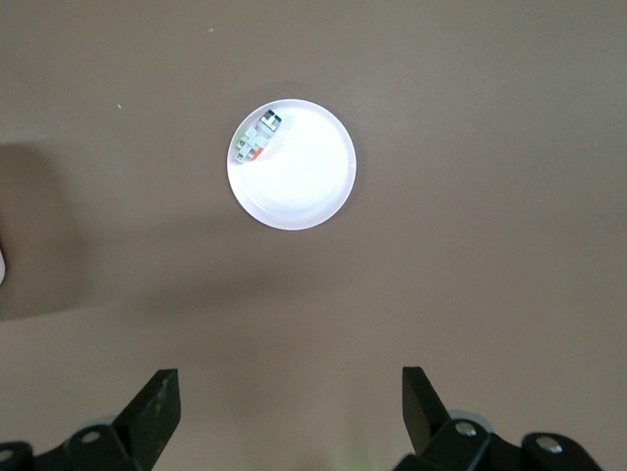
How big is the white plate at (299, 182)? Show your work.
Real size: about 18.5 cm
Edge pixels: (291, 99), (291, 229)
Size in the image = 229 - 99 = 130 px
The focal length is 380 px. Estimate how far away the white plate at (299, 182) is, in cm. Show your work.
Distance = focal length * real size / size in the image = 380 * 18.5 / 130 = 54.1 cm
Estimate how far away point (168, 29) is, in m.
0.515
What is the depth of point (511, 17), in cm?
53.0
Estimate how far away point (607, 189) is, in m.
0.587
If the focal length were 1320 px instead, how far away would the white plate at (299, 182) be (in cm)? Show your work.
Distance = focal length * real size / size in the image = 1320 * 18.5 / 130 = 187.8 cm
